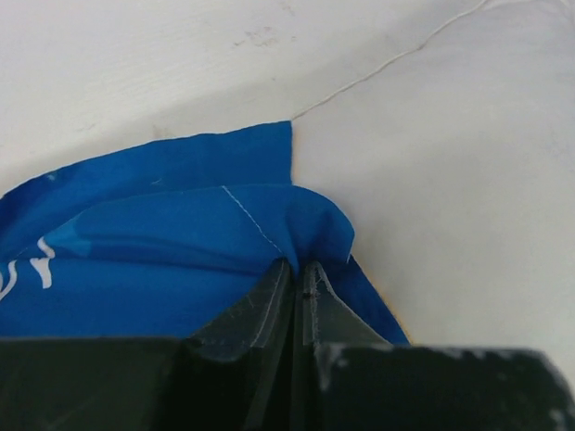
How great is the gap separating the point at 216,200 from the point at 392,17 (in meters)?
0.271

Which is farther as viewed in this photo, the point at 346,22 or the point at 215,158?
the point at 346,22

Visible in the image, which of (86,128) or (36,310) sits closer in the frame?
(36,310)

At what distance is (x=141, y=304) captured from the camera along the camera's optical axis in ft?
0.551

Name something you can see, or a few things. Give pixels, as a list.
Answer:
- pillowcase (479, 199)

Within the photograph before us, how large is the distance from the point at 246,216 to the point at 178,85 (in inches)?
9.19

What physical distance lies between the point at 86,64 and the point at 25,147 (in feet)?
0.294

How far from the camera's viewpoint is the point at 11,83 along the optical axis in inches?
14.18

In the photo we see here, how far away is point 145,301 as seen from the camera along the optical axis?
16.8 centimetres

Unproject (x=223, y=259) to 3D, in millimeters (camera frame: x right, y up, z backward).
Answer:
(-25, -18, -163)

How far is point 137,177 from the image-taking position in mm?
221

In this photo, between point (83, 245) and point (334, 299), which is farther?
point (83, 245)

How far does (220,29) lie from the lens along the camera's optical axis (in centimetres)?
35.2

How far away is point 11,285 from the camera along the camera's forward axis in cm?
19.3

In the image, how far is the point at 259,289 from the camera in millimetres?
110

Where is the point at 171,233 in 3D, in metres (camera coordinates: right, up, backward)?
(-0.048, -0.007, -0.170)

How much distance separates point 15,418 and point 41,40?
1.360ft

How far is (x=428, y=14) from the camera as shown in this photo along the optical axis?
34.4cm
